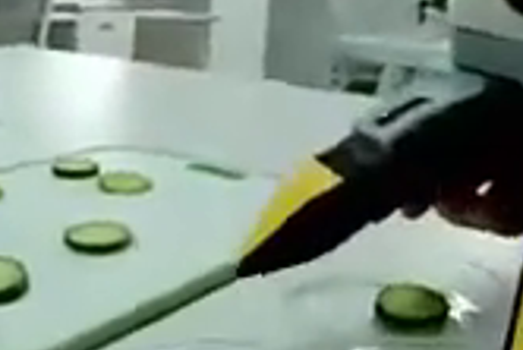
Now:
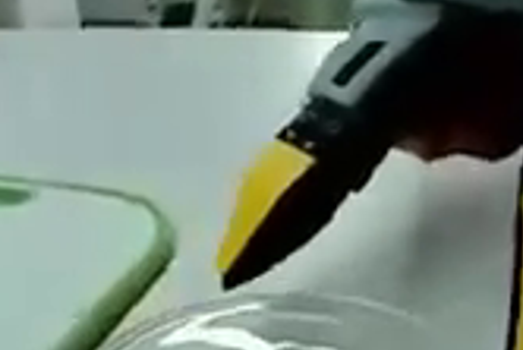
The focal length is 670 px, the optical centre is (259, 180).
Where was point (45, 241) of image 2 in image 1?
[250, 195]
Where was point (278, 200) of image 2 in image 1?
moved
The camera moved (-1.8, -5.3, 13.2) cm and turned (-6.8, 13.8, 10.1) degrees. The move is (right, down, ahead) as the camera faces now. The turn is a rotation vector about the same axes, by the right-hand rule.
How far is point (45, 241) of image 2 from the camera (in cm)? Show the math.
Match in image 1: (250, 195)
Lens distortion: too large to triangulate
Depth ≈ 25.6 cm
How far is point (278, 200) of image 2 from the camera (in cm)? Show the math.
Match in image 1: it moved, so can't triangulate
Depth ≈ 20.8 cm
